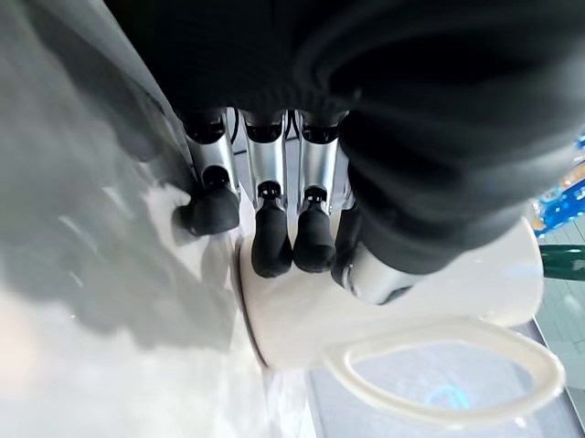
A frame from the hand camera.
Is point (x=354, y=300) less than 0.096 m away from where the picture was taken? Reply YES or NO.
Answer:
NO
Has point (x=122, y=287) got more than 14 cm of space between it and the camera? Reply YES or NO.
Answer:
NO
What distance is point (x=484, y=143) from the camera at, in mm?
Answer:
50 mm
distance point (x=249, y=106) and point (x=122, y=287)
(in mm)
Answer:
57 mm
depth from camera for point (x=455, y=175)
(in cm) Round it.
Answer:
5 cm
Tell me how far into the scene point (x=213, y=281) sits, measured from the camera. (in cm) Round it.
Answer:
13 cm
